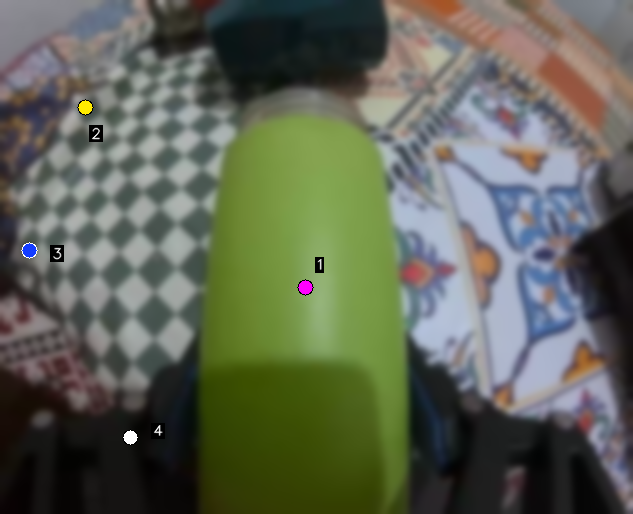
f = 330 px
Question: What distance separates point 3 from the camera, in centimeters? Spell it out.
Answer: Thirteen centimetres.

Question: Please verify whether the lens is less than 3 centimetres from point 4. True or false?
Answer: False.

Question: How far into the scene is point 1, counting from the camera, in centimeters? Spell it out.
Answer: Eight centimetres.

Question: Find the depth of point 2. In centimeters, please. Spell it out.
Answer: Fifteen centimetres.

